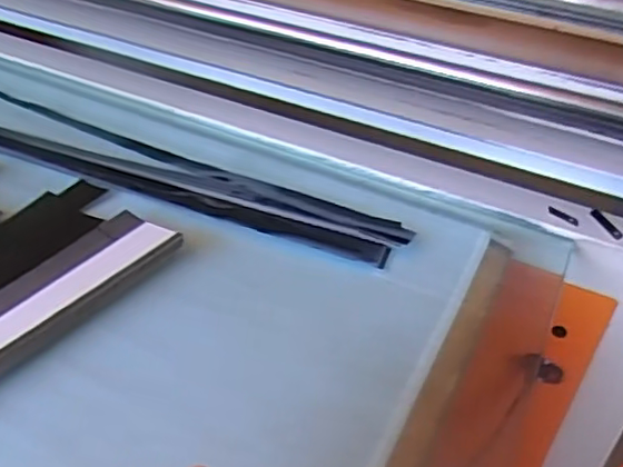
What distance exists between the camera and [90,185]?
92.1 cm

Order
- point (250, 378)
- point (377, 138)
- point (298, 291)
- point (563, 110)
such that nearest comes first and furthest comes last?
point (250, 378) → point (298, 291) → point (563, 110) → point (377, 138)

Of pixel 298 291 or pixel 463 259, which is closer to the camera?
pixel 298 291

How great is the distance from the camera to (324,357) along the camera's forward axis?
0.697m

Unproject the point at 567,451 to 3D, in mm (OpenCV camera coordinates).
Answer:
(397, 339, 1087)

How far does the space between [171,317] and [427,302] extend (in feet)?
0.938

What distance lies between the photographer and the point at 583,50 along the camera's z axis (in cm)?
91.7

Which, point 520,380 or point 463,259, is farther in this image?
point 520,380

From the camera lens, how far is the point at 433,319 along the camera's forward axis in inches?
30.01

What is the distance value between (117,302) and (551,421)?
2.303 feet

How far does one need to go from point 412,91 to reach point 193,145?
0.351m

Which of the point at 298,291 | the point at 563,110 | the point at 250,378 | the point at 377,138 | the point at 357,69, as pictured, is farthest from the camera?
the point at 377,138

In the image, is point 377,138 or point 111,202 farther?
point 377,138

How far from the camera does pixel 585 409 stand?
3.423 ft

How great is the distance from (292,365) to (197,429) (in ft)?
0.375

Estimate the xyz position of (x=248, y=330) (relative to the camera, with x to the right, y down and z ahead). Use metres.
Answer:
(-0.066, 0.101, 0.713)

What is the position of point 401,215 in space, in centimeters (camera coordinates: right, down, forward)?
(11.9, -2.5, 92.3)

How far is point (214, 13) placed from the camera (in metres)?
1.022

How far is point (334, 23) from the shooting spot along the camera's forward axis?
95.6 cm

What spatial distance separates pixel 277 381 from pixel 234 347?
0.194 ft

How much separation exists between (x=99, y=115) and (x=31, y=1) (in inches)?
11.08

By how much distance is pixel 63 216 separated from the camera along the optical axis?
848mm

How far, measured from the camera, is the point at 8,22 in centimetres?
129.4
